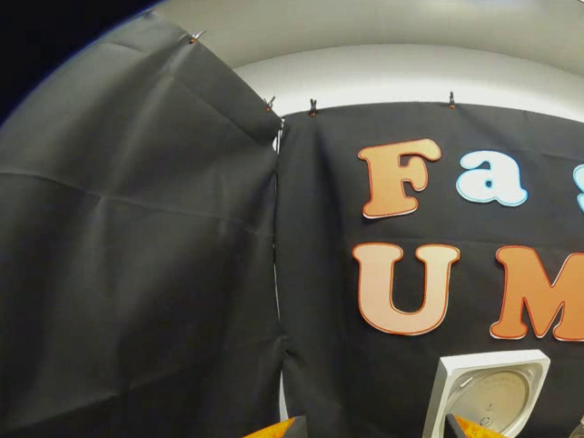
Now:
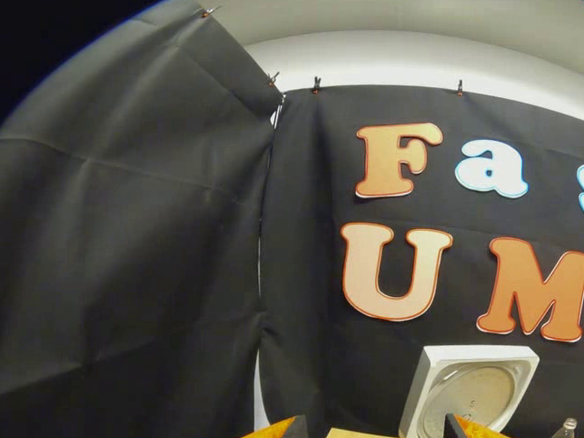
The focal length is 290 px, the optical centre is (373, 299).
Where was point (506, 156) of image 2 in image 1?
[503, 166]
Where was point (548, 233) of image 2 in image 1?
[551, 238]
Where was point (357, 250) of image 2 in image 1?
[369, 270]
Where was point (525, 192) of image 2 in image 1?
[525, 199]
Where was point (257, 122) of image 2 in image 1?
[260, 149]
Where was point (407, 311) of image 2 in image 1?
[422, 324]
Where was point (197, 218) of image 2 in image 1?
[214, 248]
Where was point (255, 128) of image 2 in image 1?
[259, 156]
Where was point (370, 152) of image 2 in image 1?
[372, 172]
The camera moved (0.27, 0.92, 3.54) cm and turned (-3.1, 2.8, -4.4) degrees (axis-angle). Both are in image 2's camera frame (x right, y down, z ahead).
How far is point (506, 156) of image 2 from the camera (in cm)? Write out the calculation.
Same point in image 1: (503, 166)
Lens distortion: too large to triangulate
Depth ≈ 73.5 cm
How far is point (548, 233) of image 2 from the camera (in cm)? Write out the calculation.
Same point in image 1: (551, 238)
Lens distortion: too large to triangulate
Depth ≈ 72.2 cm
